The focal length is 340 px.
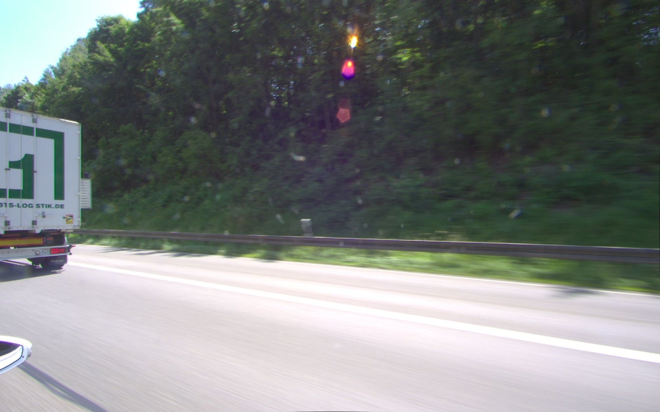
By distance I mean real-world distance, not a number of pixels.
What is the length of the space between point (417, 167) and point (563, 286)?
10.8 meters

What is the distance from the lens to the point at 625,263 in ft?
23.2

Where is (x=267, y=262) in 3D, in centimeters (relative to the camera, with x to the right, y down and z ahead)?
(-204, 157, 1090)

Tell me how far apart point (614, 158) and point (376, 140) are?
36.1 ft

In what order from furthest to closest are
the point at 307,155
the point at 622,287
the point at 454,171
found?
the point at 307,155 → the point at 454,171 → the point at 622,287

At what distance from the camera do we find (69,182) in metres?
8.81

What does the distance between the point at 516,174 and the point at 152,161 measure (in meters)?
28.7

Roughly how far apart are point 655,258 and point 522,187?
261 inches

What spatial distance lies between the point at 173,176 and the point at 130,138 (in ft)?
36.2

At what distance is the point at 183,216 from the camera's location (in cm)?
2108

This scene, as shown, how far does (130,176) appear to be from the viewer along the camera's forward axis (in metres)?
30.2

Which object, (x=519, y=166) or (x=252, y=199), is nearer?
(x=519, y=166)

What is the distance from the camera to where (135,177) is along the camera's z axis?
1285 inches

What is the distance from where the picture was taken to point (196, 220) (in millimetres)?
20153

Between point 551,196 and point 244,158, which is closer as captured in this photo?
point 551,196

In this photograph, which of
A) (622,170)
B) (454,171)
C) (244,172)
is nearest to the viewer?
(622,170)

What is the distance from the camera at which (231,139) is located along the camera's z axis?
26560mm

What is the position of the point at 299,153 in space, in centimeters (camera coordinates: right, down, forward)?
(-197, -357, 2124)

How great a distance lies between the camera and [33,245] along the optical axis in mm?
8348

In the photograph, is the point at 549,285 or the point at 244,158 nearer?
the point at 549,285

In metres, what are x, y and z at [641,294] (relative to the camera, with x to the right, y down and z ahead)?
(5.97, 1.52, 6.48)

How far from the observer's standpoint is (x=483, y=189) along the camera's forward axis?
13.2 m

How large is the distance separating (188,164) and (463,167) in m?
21.0
